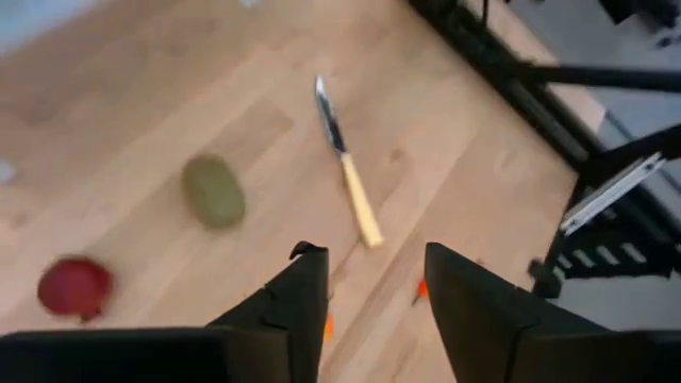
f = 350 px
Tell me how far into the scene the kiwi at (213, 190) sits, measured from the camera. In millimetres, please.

300 mm

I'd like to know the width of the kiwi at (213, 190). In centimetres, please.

4.7 cm

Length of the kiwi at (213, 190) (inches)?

2.7 in

